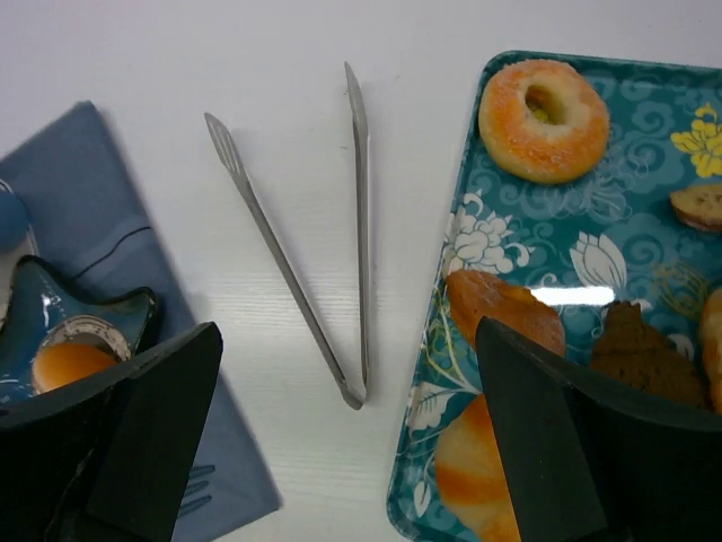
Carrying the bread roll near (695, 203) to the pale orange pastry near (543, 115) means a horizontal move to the left in the frame.
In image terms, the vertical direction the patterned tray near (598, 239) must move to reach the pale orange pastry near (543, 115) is up.
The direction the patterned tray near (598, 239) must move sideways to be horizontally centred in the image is left.
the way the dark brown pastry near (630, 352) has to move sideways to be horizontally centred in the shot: left.
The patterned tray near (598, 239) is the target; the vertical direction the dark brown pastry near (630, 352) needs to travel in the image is up.
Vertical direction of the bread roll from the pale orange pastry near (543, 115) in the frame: down
